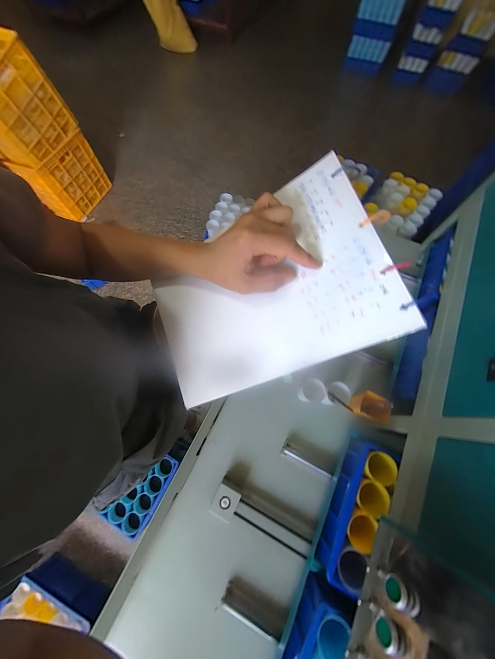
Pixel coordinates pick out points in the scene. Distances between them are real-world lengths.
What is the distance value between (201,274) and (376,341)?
0.201m

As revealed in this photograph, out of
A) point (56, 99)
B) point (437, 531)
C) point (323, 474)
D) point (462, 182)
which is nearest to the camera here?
point (437, 531)

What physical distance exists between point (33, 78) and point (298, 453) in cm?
210.9

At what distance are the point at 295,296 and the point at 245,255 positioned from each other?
0.250 feet

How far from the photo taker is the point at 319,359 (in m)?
0.245

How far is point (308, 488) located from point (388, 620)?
32.6 cm

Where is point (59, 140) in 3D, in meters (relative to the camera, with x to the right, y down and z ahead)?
(-1.079, -1.085, 1.282)

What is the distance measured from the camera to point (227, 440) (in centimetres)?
65.3

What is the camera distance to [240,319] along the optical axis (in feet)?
0.935

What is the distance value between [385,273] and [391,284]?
13 millimetres

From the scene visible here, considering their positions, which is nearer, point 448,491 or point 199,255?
point 199,255

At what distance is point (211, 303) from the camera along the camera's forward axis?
0.995 ft

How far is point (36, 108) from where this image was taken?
1131mm

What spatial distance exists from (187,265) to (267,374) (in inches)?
6.36

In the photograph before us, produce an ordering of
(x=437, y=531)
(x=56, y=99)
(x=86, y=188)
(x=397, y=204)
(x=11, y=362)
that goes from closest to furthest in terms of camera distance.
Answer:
1. (x=11, y=362)
2. (x=437, y=531)
3. (x=397, y=204)
4. (x=56, y=99)
5. (x=86, y=188)

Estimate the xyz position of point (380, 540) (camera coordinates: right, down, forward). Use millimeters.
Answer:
(204, 322, 341)

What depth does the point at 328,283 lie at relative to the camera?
24.3 cm

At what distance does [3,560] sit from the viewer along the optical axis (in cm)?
15.8

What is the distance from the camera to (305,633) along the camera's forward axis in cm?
41.9

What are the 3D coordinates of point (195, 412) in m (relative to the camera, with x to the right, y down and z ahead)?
(-0.274, 0.435, 1.169)

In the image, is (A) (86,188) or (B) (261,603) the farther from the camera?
(A) (86,188)

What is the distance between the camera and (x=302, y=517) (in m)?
0.581

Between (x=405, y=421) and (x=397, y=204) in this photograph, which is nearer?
(x=405, y=421)
